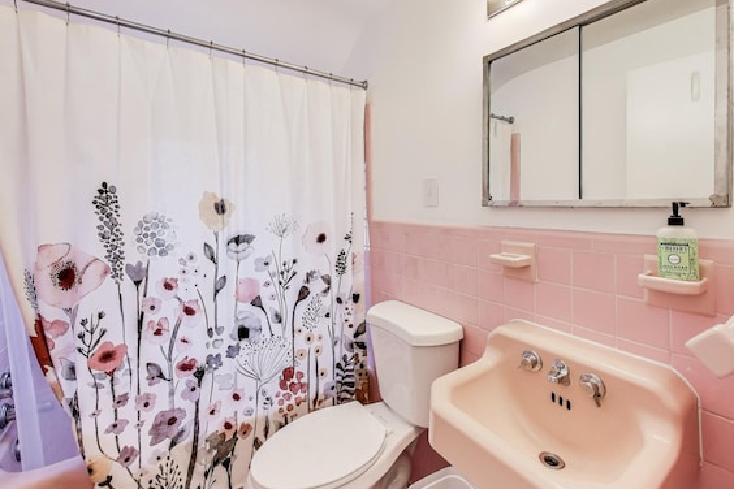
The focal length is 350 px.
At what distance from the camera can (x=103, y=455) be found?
1.12 m

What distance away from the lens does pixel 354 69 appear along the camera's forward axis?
181 centimetres

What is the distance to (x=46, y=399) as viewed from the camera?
1.23 meters

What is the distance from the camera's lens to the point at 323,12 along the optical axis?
5.40ft

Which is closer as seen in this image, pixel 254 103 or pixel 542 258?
pixel 542 258

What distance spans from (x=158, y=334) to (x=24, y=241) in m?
0.49

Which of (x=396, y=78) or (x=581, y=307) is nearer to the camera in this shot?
(x=581, y=307)

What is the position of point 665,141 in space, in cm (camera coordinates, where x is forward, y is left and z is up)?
(81, -67, 23)

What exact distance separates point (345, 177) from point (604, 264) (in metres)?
1.09

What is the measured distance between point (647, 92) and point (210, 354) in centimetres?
156

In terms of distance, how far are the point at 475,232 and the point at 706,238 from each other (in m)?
0.57

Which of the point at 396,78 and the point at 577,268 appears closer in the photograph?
the point at 577,268

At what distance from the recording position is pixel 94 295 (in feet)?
3.63

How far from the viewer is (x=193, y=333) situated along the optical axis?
1.28 m

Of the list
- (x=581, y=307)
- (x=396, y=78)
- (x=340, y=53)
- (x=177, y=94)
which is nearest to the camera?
(x=581, y=307)

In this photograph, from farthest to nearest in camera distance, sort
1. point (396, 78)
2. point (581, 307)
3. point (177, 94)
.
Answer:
point (396, 78)
point (177, 94)
point (581, 307)

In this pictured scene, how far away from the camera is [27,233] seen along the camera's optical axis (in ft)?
3.37

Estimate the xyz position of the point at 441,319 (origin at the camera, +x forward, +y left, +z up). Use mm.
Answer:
(1325, -281, -285)

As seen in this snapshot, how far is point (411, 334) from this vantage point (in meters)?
1.23

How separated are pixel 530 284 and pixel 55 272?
1468mm

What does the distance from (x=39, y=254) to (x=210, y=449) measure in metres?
0.92

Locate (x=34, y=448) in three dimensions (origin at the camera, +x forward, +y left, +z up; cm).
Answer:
(116, 117, -72)

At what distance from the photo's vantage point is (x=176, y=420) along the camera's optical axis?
1.26 meters
